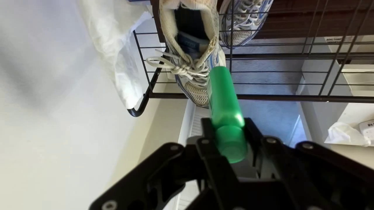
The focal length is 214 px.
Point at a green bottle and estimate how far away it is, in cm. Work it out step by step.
Location: (225, 96)
Opposite edges: (211, 118), (241, 111)
Size in the image = sqrt((241 - 211)^2 + (118 - 111)^2) = 31 px
True size: about 2.3 cm
Distance = focal length * true size / size in the image = 214 * 2.3 / 31 = 15.9 cm
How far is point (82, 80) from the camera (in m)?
0.75
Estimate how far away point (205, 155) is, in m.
0.11
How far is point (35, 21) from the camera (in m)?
0.56
